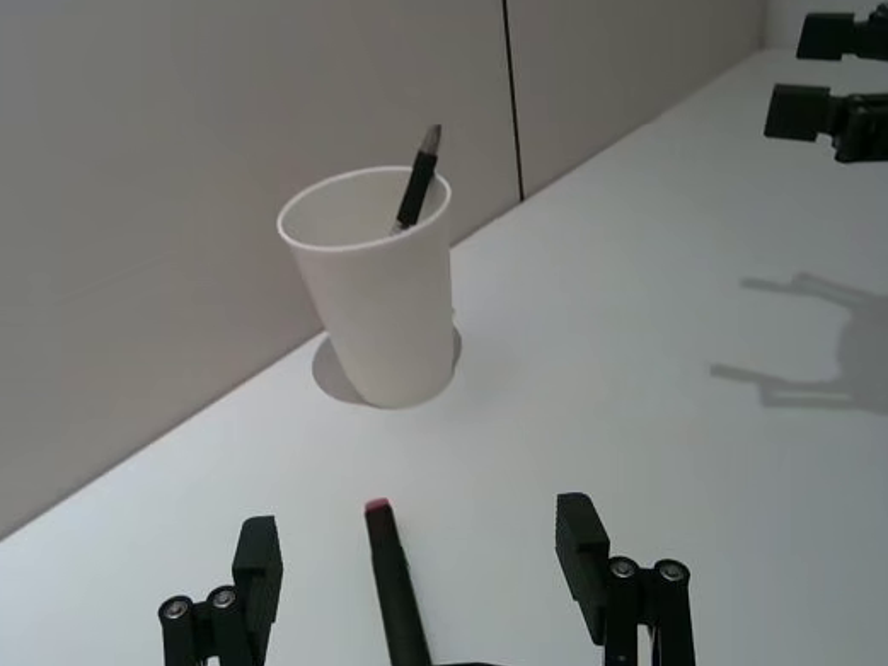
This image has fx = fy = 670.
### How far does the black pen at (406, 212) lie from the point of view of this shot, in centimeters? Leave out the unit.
35.2

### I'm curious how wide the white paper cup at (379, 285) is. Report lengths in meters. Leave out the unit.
0.073

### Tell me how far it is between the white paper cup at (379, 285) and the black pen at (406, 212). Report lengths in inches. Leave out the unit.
2.0

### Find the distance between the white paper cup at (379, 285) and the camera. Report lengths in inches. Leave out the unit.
12.6

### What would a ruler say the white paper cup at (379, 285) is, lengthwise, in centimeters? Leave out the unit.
12.7

